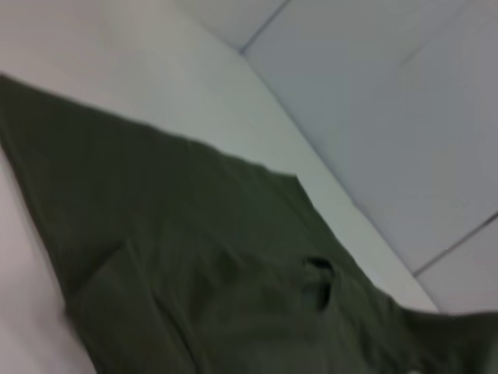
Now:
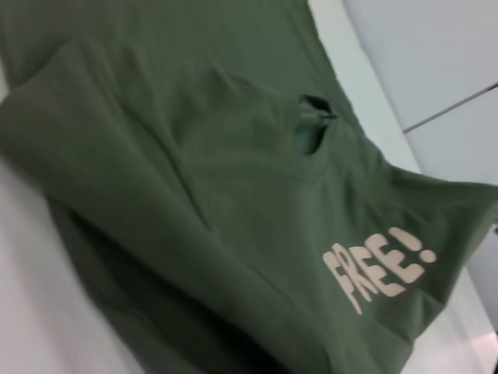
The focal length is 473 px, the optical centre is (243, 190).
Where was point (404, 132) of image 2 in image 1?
[414, 274]
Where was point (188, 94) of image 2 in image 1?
[204, 275]
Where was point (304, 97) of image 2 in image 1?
[306, 259]
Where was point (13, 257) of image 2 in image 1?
out of view
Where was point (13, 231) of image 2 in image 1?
out of view
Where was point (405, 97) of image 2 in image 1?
[406, 242]
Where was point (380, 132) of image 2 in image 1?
[388, 279]
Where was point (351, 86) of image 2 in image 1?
[351, 240]
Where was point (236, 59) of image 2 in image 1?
[240, 238]
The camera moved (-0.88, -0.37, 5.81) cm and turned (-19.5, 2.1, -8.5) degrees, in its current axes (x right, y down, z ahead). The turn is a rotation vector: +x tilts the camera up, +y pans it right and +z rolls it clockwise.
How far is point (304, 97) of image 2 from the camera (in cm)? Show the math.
In image 1: (306, 259)
Lens distortion: small
Without the rotation = (306, 259) rotated by (19.5, -2.1, 8.5) degrees = (290, 104)
Parallax in x = 290 - 304 = -14 px
Pixels from centre = 290 - 243 = 47 px
Depth = (focal length × move right - pixels from centre × move ahead) / parallax = (473 × (-0.88) - 47 × 5.81) / (-14) = (-416.24 - 273.07) / (-14) = -689.31 / (-14) = 49.2 cm
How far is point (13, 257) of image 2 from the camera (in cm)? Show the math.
In image 1: out of view, so can't triangulate
Depth ≈ 17.1 cm
